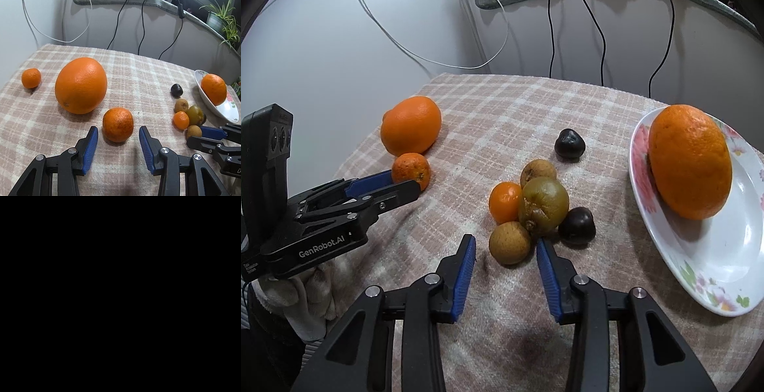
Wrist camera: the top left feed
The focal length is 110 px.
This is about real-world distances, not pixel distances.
Measured point to point, point <118, 168> and point <71, 112> are 3 inches apart.
Between point <126, 21> and point <124, 186>, the one that lies farther from the camera is point <126, 21>.
The tangerine at <118, 125> is at a depth of 4 inches.
